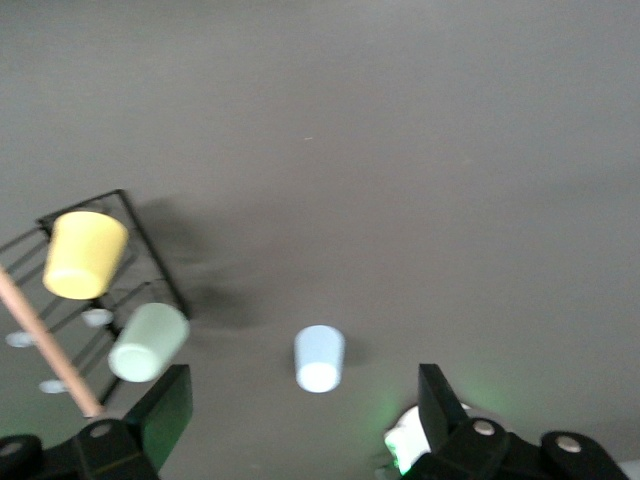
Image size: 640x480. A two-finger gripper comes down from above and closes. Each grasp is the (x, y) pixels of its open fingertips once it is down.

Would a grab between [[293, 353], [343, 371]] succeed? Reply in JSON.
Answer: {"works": true}

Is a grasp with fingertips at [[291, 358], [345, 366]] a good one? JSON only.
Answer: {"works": true}

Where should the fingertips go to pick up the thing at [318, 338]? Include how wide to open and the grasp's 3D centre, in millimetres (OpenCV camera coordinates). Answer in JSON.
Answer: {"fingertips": [[292, 362], [346, 362]], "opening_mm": 83, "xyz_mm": [-5, 187, 596]}

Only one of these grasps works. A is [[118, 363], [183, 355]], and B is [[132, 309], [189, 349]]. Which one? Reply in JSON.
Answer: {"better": "A", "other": "slips"}

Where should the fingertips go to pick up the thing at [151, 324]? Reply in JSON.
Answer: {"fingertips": [[115, 330], [175, 361]]}

